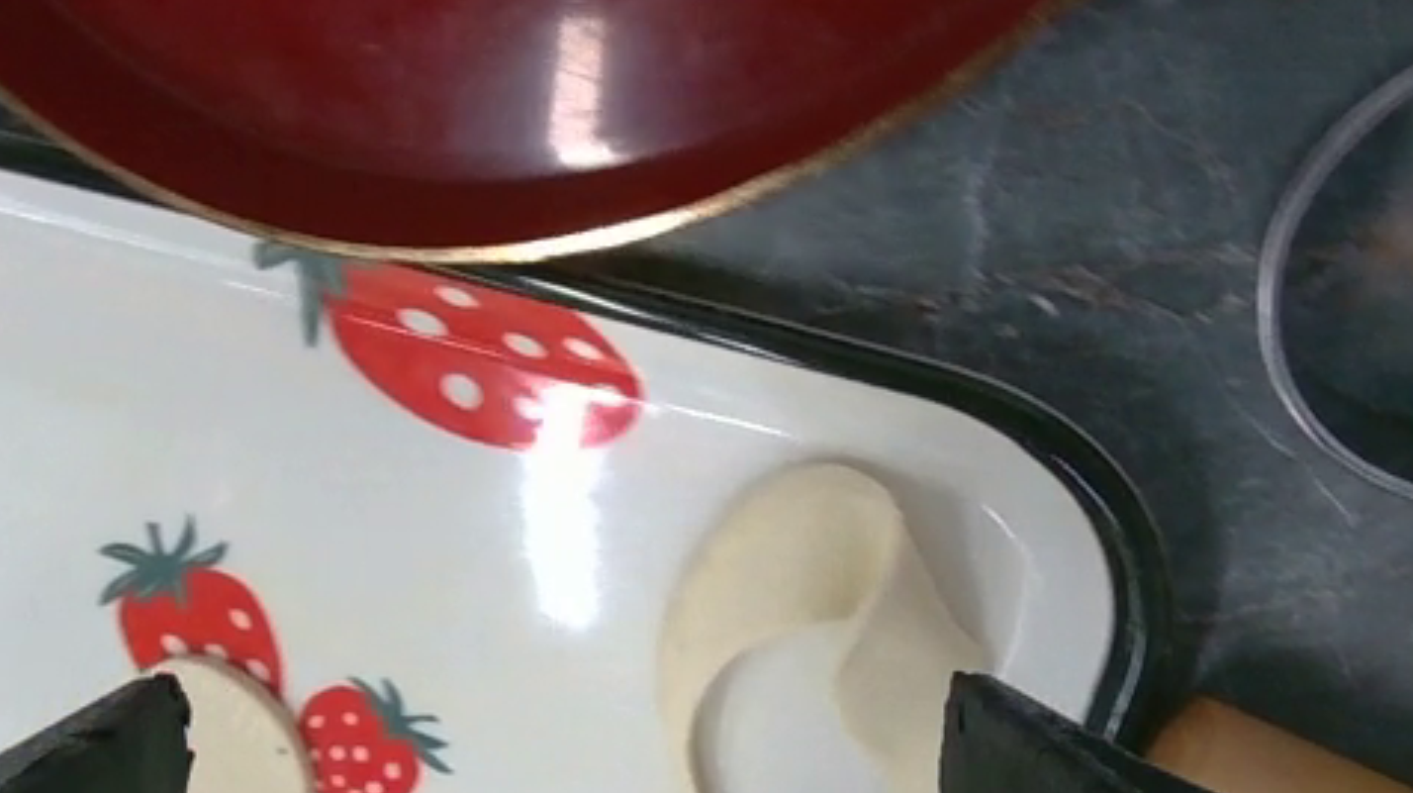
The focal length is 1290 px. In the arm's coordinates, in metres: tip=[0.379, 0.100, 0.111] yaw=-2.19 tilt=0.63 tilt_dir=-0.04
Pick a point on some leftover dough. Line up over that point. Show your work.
Leftover dough: at (797, 536)
Spot straight below the gripper: (763, 473)
Gap right in the image ≈ 0.008 m
Gap up in the image ≈ -0.011 m
Image right, in the arm's axes = (cos(yaw), sin(yaw)) = (cos(-2.19), sin(-2.19)) = (-0.580, -0.814)
Image up, in the arm's axes = (-sin(yaw), cos(yaw)) = (0.814, -0.580)
Move = gap right × image right + gap up × image up = 0.008 × (-0.580, -0.814) + (-0.011) × (0.814, -0.580) = (-0.014, 0.000) m
New position = tip + move = (0.379, 0.100) + (-0.014, 0.000) = (0.365, 0.100) m
Length of the move = √((-0.014)² + 0.000²) = 0.014 m
Already lined up (within 0.02 m)? 0.014 < 0.02, so yes
